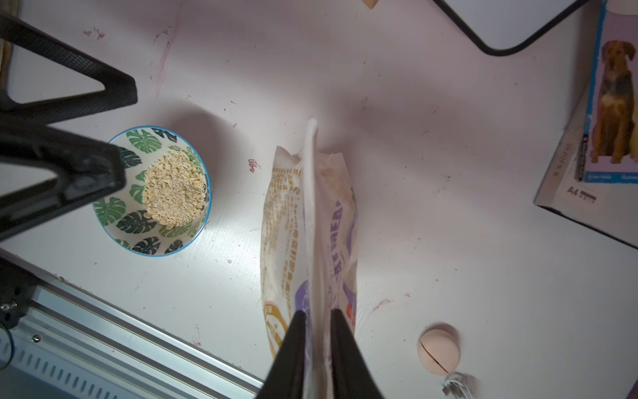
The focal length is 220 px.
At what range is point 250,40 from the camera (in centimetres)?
26.4

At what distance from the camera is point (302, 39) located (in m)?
0.264

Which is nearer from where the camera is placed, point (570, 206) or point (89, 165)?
point (89, 165)

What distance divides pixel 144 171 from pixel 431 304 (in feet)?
1.251

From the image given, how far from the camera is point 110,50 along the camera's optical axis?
0.266 meters

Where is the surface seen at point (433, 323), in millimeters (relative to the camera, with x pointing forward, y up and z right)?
(289, -154, 153)

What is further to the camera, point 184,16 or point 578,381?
point 578,381

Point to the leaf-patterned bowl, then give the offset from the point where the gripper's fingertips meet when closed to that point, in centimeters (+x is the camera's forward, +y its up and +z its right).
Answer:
[138,221], offset (15.5, 2.3, -19.8)

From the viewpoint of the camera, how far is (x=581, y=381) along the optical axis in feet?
0.959

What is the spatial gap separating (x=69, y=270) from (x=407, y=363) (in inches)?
17.79

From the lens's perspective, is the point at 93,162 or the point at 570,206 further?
the point at 570,206

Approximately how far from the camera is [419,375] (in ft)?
0.963

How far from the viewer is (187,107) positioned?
0.270 metres

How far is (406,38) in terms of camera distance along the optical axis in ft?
0.862

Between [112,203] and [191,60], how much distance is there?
17.5 centimetres

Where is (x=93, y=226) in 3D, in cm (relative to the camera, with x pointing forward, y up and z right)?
(28.2, -3.7, -28.0)

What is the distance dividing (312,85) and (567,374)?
18.70 inches

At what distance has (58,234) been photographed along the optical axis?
284mm
